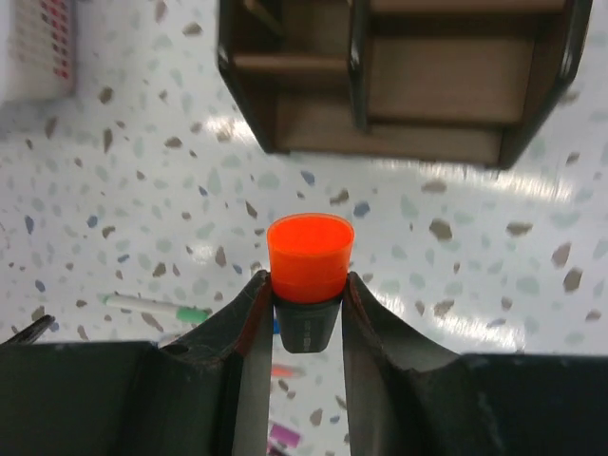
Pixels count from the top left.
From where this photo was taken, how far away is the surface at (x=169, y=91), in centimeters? Around 36.5 cm.
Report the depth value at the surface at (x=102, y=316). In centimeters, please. Around 42.3 cm.
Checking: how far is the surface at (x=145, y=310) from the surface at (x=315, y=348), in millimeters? Around 312 mm.
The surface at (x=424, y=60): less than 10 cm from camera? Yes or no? No.
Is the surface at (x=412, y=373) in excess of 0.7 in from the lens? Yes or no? Yes.
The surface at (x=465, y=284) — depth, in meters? Around 0.326 m.
